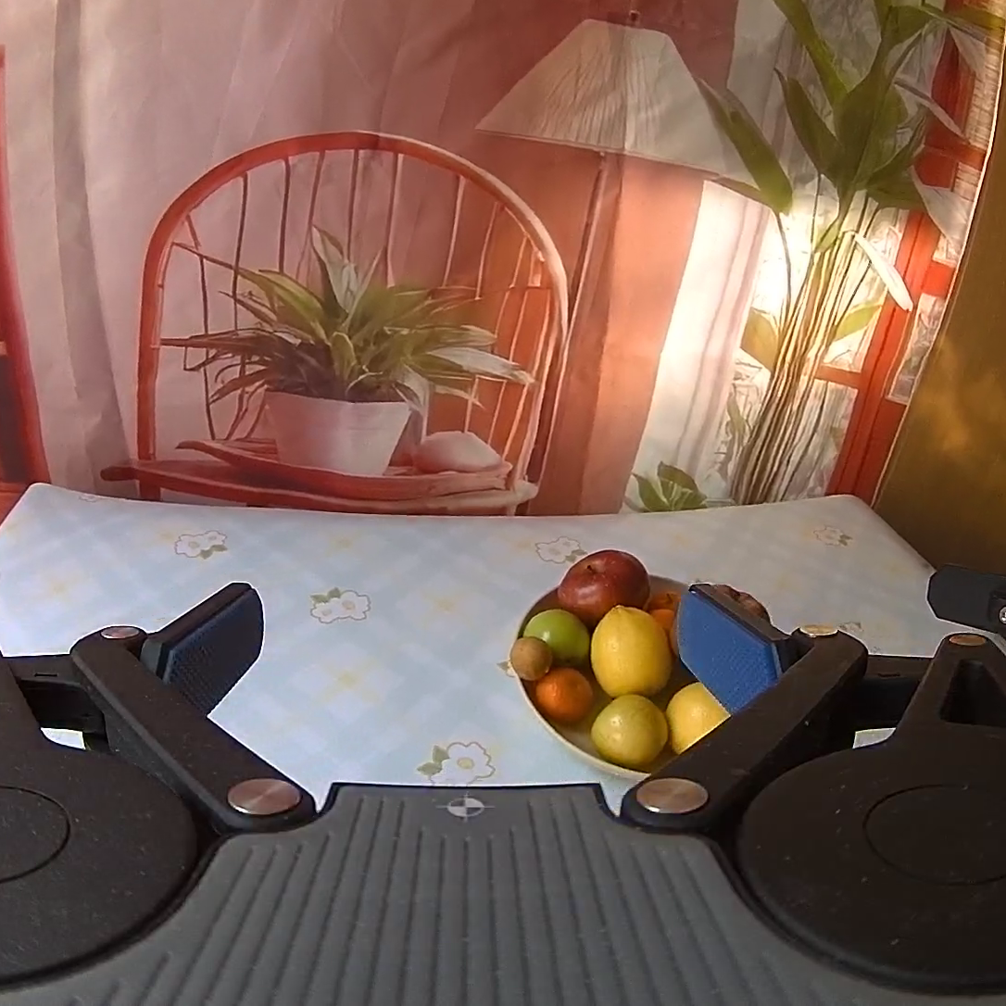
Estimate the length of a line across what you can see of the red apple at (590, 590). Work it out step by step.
True size ≈ 6.8 cm
Endpoints: (558, 603), (646, 569)
Apparent size = √((646 - 558)² + (603 - 569)²) = 94 px
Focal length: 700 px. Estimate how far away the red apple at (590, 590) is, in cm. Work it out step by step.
Depth = focal length × true size / apparent size = 700 × 6.8 / 94 = 50.6 cm
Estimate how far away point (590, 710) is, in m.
0.413
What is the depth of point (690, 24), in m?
0.516
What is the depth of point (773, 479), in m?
0.793
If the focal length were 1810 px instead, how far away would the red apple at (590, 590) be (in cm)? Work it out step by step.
Depth = focal length × true size / apparent size = 1810 × 6.8 / 94 = 130.9 cm
